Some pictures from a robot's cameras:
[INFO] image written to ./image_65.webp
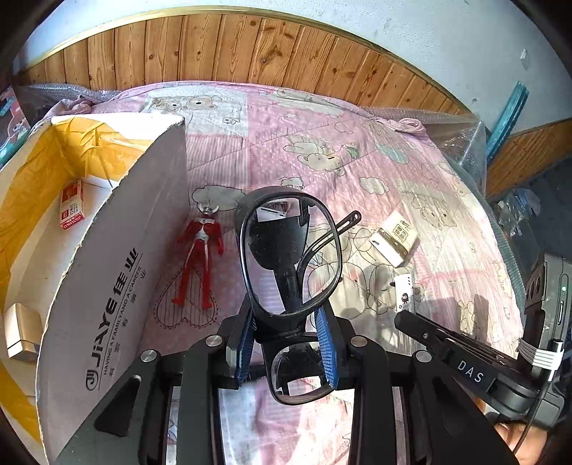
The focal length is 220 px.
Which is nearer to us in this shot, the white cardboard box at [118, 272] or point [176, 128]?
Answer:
white cardboard box at [118, 272]
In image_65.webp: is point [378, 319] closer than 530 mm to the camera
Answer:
yes
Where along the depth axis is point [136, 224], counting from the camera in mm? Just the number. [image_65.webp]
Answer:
124
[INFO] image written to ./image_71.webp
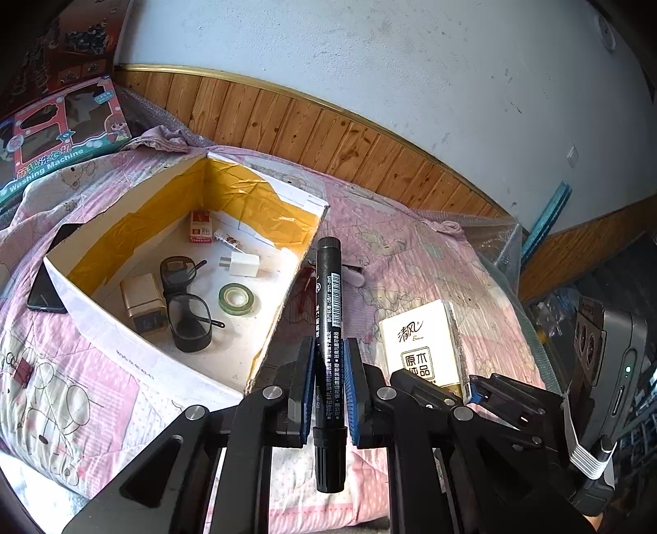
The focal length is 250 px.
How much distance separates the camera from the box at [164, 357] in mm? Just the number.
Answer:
132
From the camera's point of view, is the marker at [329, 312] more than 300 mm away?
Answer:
no
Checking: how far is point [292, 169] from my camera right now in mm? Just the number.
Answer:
689
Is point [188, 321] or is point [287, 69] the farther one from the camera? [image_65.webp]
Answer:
point [287, 69]
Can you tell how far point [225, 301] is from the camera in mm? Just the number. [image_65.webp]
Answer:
199
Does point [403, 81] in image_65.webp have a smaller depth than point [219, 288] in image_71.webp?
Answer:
no
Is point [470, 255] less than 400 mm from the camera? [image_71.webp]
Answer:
no
